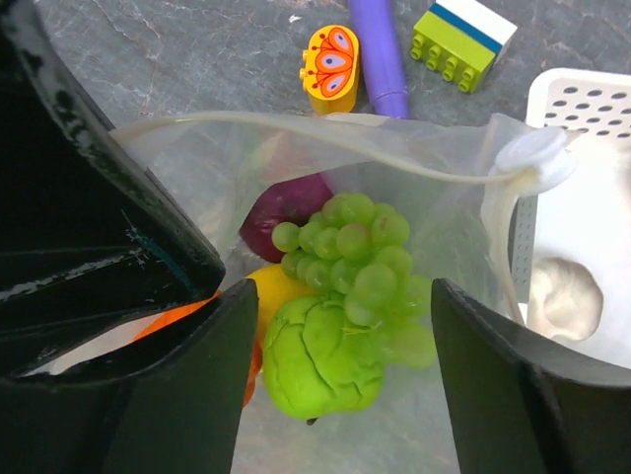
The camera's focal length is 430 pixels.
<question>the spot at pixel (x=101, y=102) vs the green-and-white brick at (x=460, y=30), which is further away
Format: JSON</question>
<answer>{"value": "spot at pixel (x=101, y=102)"}</answer>
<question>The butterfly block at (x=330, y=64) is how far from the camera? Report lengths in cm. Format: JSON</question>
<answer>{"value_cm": 32.2}</answer>
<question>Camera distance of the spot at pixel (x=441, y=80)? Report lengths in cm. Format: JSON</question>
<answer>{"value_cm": 34.2}</answer>
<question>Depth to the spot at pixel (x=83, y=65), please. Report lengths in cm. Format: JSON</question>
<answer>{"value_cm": 38.7}</answer>
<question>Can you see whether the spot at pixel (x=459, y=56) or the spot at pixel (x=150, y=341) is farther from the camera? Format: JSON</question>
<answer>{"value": "spot at pixel (x=459, y=56)"}</answer>
